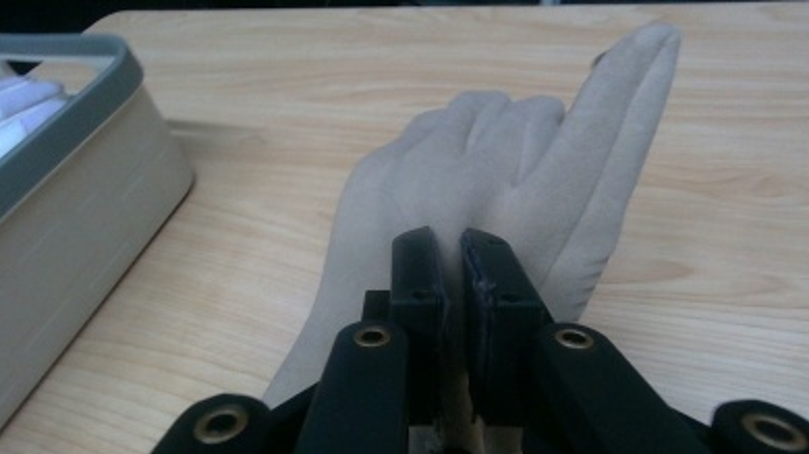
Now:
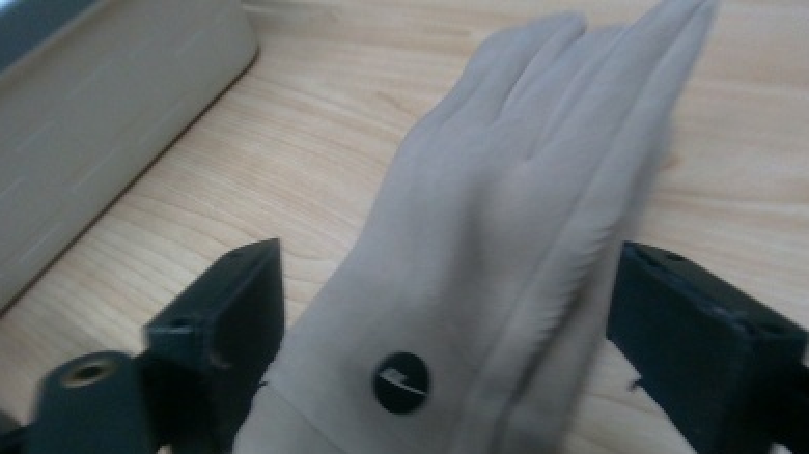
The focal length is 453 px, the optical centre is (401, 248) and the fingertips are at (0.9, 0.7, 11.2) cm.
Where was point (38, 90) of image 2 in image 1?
out of view
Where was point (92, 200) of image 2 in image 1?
[44, 355]
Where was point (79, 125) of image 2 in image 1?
[29, 285]
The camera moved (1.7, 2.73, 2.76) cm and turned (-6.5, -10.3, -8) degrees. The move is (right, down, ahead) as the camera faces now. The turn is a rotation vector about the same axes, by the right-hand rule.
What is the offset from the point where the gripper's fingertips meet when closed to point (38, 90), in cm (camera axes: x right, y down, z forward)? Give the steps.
Same point in image 1: out of view, so can't triangulate
Depth ≈ 18.3 cm
Right of the camera ≈ -14.9 cm
Down from the camera ≈ -6.5 cm
From the fingertips = (right, down, depth) - fingertips = (-14.9, -6.5, 18.3) - (0.9, 0.7, 11.2) = (-15.8, -7.2, 7.1) cm
Between the fingers? no
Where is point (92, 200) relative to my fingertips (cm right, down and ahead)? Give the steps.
Same point in image 1: (44, 355)
Lens distortion: small
Corrected for the turn = (44, 355) rotated by (6.5, 10.3, 8) degrees = (158, 254)
Disparity in x = 158 - 92 = 66 px
Pixels from centre = 158 - 401 = -243 px
Depth = (focal length × move right - pixels from centre × move ahead) / disparity = (453 × 1.7 - (-243) × 2.76) / 66 = (770.1 - (-670.68)) / 66 = 1440.78 / 66 = 21.8 cm
Right of the camera ≈ -15.1 cm
Down from the camera ≈ -2.4 cm
From the fingertips = (right, down, depth) - fingertips = (-15.1, -2.4, 21.8) - (0.9, 0.7, 11.2) = (-16.0, -3.1, 10.6) cm
Between the fingers? no
